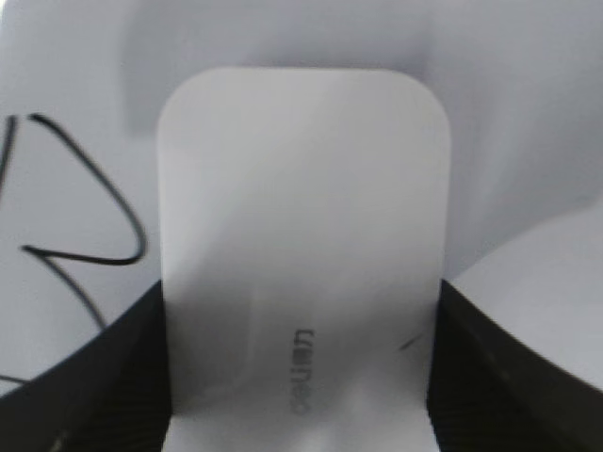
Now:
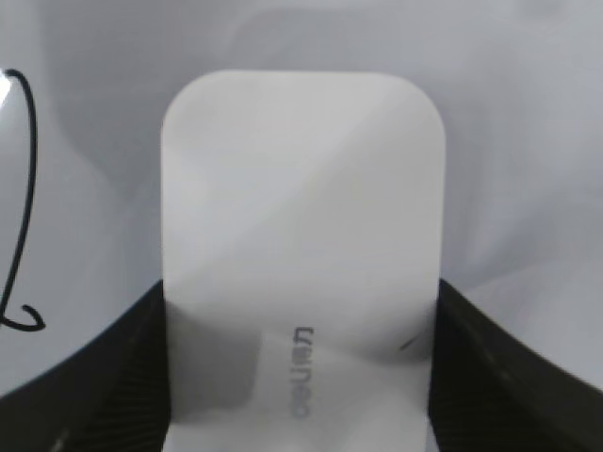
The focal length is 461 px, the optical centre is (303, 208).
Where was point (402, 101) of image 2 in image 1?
moved
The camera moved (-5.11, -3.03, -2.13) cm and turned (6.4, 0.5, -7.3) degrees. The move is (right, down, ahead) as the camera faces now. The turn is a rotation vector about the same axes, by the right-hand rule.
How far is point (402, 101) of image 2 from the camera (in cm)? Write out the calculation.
Same point in image 1: it moved, so can't triangulate
Depth by eye ≈ 9.6 cm
